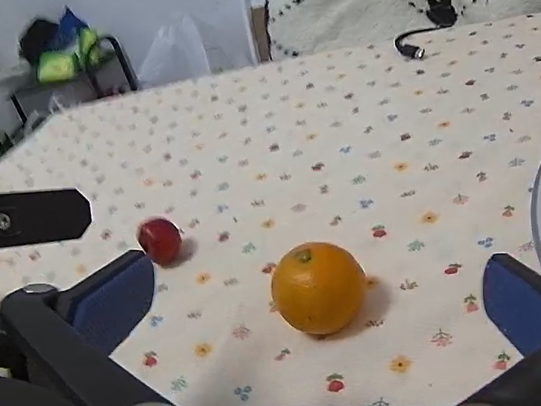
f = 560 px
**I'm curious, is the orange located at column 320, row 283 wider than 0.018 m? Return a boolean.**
True

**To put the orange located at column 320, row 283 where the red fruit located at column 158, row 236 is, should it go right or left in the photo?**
left

